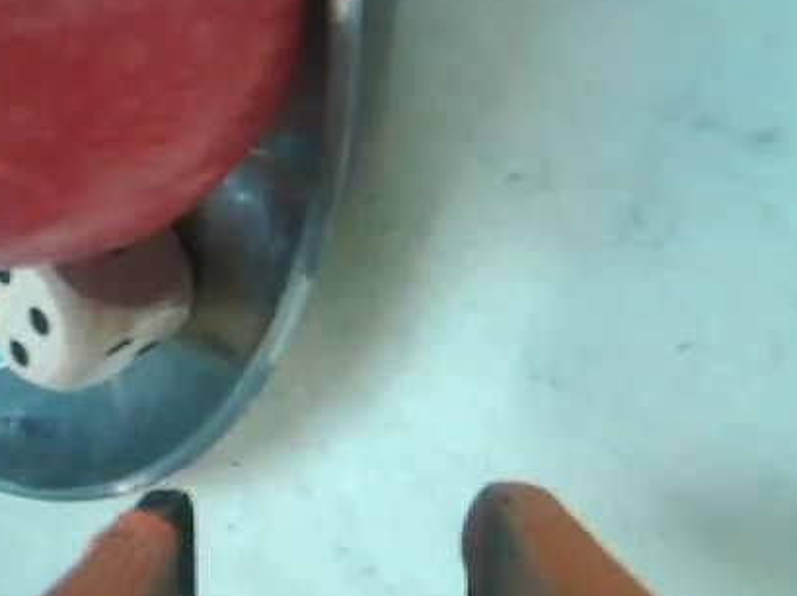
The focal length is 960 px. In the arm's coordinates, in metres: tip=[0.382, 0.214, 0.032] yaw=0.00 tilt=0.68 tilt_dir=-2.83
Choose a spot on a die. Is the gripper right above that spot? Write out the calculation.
Die: at (69, 326)
Where the gripper would land: (516, 394)
Offset right in the image ≈ -0.068 m
Offset up in the image ≈ 0.001 m
Image right, in the arm's axes = (cos(yaw), sin(yaw)) = (cos(0.00), sin(0.00)) = (1.000, 0.000)
Image up, in the arm's axes = (-sin(yaw), cos(yaw)) = (0.000, 1.000)
Move = offset right × image right + offset up × image up = -0.068 × (1.000, 0.000) + 0.001 × (0.000, 1.000) = (-0.068, 0.001) m
Target = tip + move = (0.382, 0.214) + (-0.068, 0.001) = (0.314, 0.215) m
Length of the move = √((-0.068)² + 0.001²) = 0.068 m
Lined up (within 0.02 m)? 0.068 ≥ 0.02, so no
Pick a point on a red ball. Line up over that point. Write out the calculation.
Red ball: at (4, 71)
Where the gripper would land: (516, 394)
Offset right in the image ≈ -0.036 m
Offset up in the image ≈ 0.058 m
Image right, in the arm's axes = (cos(yaw), sin(yaw)) = (cos(0.00), sin(0.00)) = (1.000, 0.000)
Image up, in the arm's axes = (-sin(yaw), cos(yaw)) = (0.000, 1.000)
Move = offset right × image right + offset up × image up = -0.036 × (1.000, 0.000) + 0.058 × (0.000, 1.000) = (-0.036, 0.058) m
Target = tip + move = (0.382, 0.214) + (-0.036, 0.058) = (0.346, 0.272) m
Length of the move = √((-0.036)² + 0.058²) = 0.068 m
Lined up already (within 0.02 m)? 0.068 ≥ 0.02, so no
